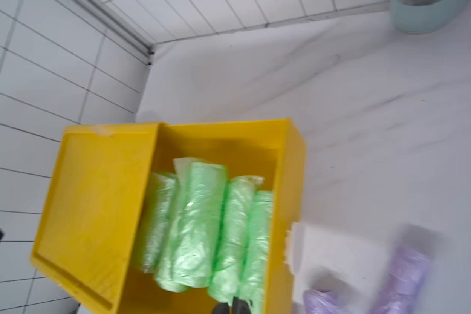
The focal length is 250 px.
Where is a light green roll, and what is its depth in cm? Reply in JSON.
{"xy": [242, 185], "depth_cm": 23.6}
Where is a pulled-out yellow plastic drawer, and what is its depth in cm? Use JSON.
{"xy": [109, 157], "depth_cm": 30.1}
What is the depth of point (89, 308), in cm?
25.5
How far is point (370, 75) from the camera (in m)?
0.375
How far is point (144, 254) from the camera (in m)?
0.257
